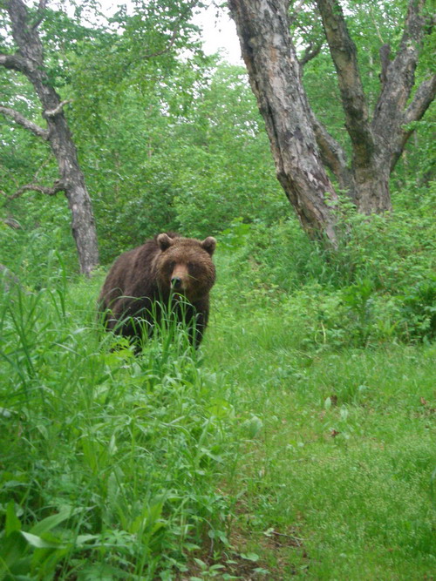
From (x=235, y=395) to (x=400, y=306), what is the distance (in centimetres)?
305

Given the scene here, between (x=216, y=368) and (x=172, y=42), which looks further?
(x=172, y=42)

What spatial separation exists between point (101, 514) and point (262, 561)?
3.06 ft

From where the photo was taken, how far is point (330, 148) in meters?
14.4

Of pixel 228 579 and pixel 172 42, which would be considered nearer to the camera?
pixel 228 579

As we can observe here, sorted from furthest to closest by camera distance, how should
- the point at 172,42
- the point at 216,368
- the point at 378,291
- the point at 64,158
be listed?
the point at 64,158
the point at 172,42
the point at 378,291
the point at 216,368

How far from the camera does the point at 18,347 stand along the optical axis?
332 cm

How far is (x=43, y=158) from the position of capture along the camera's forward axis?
22.5 metres

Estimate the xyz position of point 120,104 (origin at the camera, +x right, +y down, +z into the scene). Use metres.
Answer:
(-2.26, -4.35, 16.08)

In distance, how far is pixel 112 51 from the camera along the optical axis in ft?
54.3

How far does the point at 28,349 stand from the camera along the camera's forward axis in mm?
3137

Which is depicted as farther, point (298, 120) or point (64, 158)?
point (64, 158)

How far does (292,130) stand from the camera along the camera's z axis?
32.2 feet

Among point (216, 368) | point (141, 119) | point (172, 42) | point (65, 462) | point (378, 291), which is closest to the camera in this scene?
point (65, 462)

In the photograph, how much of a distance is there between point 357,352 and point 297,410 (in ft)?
5.20

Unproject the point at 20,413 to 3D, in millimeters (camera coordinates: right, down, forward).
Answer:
(-882, 549, 3082)

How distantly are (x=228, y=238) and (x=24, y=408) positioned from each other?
9.88 meters

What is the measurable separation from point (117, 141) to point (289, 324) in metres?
22.3

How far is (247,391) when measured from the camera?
5.98m

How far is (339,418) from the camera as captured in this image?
5406 mm

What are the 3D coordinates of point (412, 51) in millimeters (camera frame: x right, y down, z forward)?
(3937, -4827, 13945)

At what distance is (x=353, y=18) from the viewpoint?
23.6 meters

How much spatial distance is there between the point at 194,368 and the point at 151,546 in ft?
5.95
